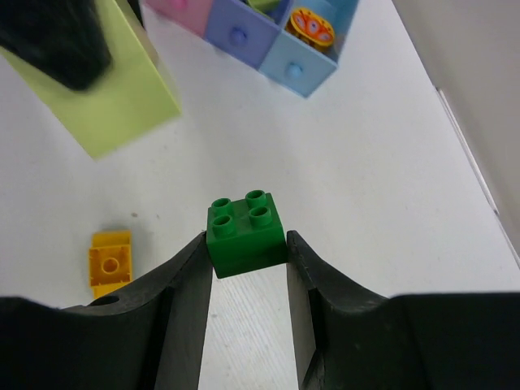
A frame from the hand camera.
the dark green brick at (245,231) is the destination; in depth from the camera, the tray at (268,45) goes closer
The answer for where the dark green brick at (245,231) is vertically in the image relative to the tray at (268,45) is down.
